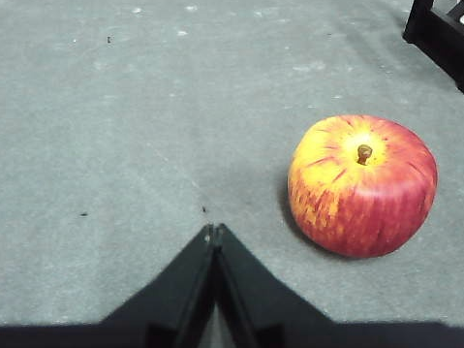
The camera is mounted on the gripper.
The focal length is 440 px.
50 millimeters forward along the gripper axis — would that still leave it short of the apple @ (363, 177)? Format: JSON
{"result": true}

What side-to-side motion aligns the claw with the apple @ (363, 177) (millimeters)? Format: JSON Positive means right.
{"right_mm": 70}

